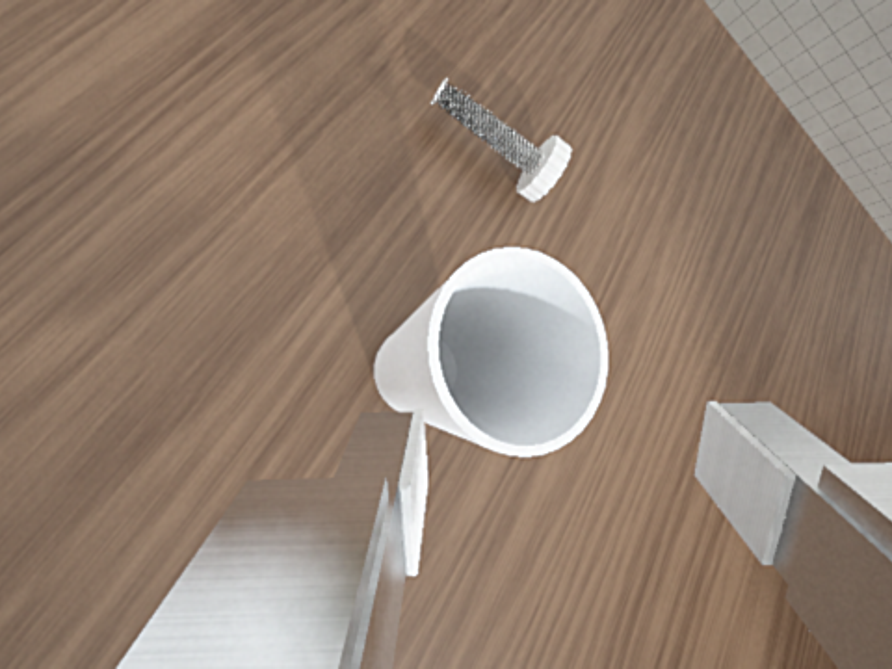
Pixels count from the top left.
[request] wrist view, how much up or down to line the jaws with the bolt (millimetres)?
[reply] 72 mm up.
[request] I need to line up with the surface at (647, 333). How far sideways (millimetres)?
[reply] 108 mm to the right.
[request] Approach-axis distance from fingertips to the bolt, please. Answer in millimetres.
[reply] 197 mm.
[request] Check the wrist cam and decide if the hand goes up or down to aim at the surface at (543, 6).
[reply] Up.
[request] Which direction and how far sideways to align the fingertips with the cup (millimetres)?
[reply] 5 mm to the left.
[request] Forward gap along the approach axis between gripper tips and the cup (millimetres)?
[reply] 111 mm.
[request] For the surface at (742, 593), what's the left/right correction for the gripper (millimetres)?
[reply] 177 mm to the right.
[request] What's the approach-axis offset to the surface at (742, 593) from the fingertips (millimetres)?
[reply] 155 mm.
